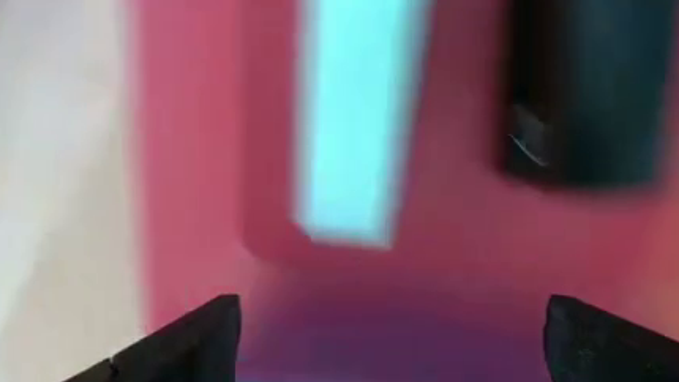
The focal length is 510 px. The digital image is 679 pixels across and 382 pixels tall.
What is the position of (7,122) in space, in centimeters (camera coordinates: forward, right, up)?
(20.8, -13.5, 2.8)

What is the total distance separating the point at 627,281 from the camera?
0.636 feet

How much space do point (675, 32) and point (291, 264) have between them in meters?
0.146

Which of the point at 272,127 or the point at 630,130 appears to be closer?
the point at 630,130

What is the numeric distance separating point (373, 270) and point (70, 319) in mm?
147

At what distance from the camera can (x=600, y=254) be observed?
193mm

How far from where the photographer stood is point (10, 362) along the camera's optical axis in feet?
0.805

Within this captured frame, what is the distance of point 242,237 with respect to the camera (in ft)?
0.674

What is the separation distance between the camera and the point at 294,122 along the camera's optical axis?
0.631 ft

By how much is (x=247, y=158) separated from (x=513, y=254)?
0.359ft

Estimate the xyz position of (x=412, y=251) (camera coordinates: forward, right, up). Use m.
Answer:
(0.198, 0.029, -0.024)

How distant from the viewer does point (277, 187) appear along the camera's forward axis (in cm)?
20.0

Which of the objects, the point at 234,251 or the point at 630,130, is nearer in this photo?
the point at 630,130

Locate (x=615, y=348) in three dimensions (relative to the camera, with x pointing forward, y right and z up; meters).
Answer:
(0.080, 0.044, -0.025)

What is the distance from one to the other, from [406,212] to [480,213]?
0.091 feet

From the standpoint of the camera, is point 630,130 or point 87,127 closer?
point 630,130

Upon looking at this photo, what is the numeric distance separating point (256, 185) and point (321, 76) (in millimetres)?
66

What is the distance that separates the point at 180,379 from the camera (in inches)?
2.96

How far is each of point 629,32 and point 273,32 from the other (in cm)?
11.2

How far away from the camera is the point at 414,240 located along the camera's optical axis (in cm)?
19.7

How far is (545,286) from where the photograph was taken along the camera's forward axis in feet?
0.649
